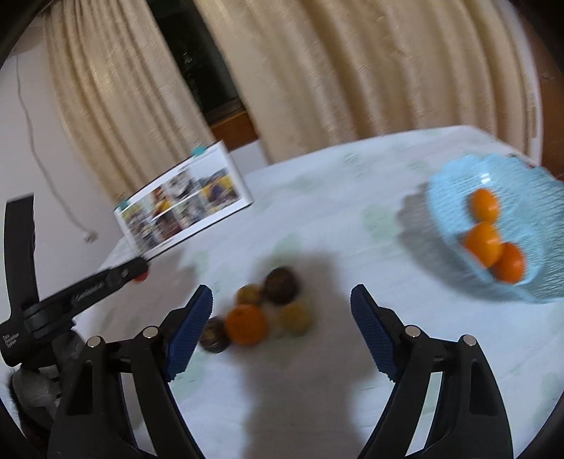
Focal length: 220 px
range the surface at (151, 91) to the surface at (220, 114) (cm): 31.6
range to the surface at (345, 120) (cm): 63.8
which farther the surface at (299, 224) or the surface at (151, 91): surface at (151, 91)
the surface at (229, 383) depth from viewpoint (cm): 15.9
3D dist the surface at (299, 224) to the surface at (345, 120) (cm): 52.4
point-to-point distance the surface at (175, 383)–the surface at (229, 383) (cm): 7.0
